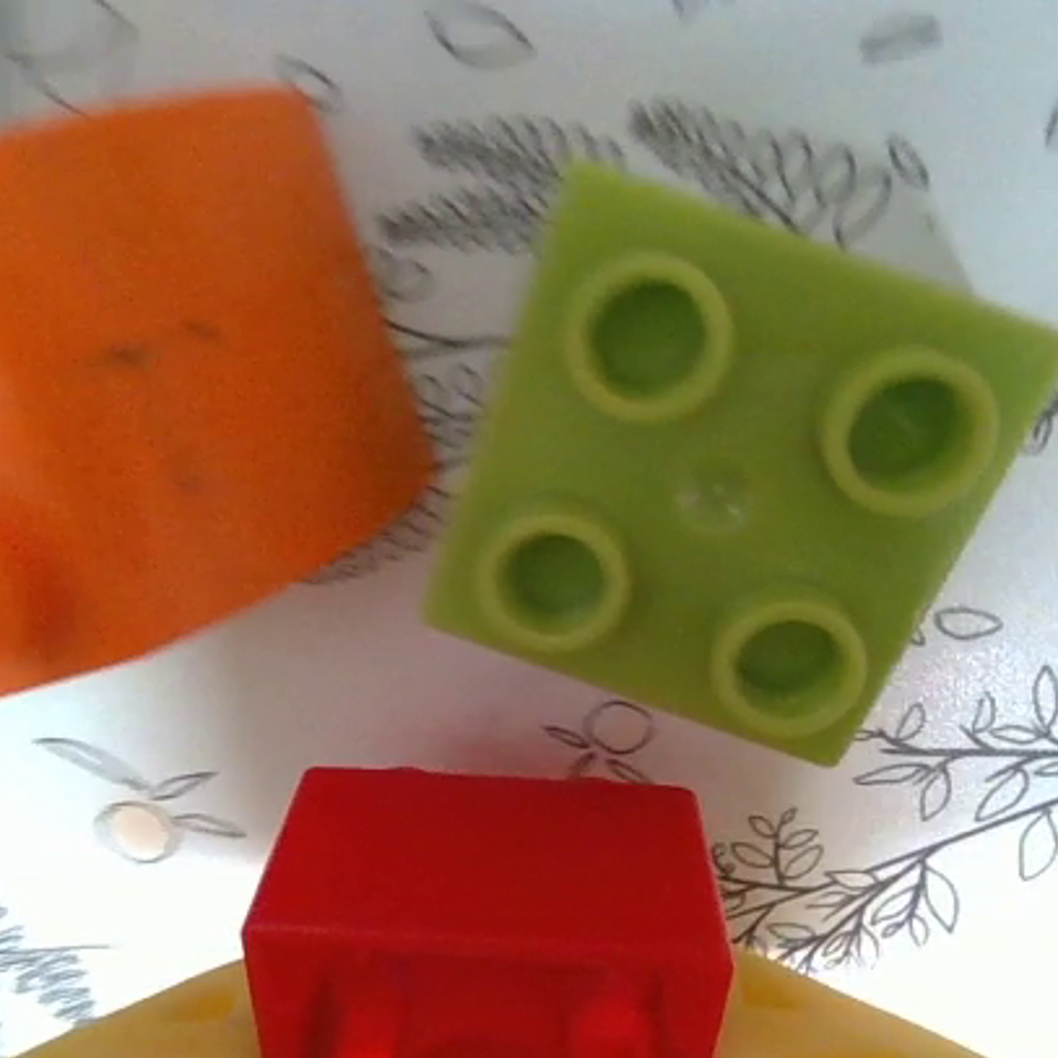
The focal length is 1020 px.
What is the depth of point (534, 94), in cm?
7.4
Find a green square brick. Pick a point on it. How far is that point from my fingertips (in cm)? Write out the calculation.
Where the fingertips would meet: pixel (475, 1009), depth ≈ 9.3 cm
Green square brick: pixel (752, 435), depth ≈ 6.2 cm
Ahead = object depth - fingertip depth = 6.2 - 9.3 = -3.1 cm
Right of the fingertips ≈ 1.7 cm
Down from the fingertips ≈ -4.7 cm
Distance = √(ahead² + right² + down²) = √((-3.1)² + 1.7² + (-4.7)²) = 5.9 cm
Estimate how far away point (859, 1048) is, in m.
0.071
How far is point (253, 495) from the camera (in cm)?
6.9
